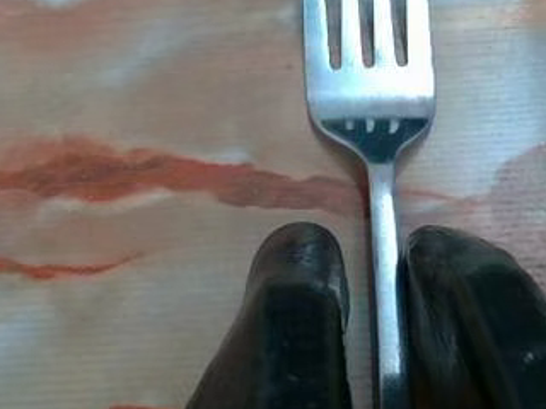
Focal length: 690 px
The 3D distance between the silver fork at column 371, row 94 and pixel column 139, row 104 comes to 4.2 cm.
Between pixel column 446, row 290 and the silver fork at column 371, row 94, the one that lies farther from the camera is the silver fork at column 371, row 94.
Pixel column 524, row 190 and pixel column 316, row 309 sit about 5.0 cm from each other.
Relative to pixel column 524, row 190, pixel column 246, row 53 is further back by 2.0 cm.
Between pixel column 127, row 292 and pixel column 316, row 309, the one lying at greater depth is pixel column 127, row 292.
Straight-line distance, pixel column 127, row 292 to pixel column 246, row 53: 4.9 cm.
